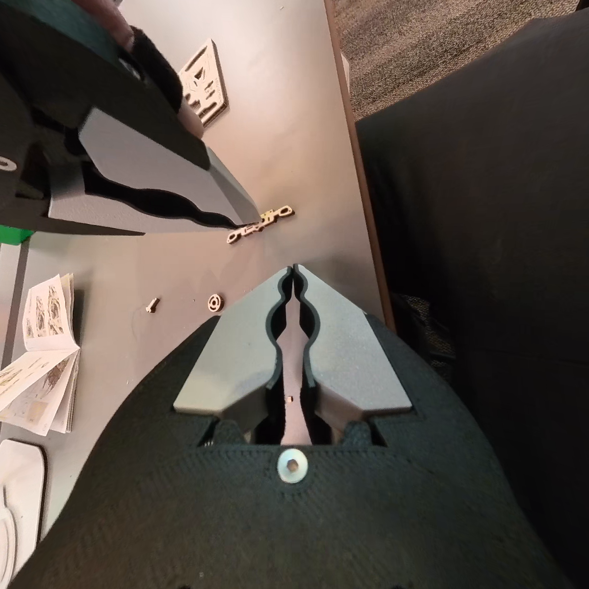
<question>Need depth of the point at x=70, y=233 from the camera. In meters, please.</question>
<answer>0.119 meters</answer>
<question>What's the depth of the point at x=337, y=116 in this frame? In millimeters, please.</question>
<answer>156 millimeters</answer>
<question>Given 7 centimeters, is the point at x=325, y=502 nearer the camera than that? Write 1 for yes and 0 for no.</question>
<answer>1</answer>
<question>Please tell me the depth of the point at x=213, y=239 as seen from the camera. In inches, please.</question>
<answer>7.8 inches</answer>
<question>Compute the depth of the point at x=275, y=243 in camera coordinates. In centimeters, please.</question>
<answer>16.6 centimeters</answer>
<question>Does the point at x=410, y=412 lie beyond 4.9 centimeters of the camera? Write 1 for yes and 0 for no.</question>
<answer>1</answer>
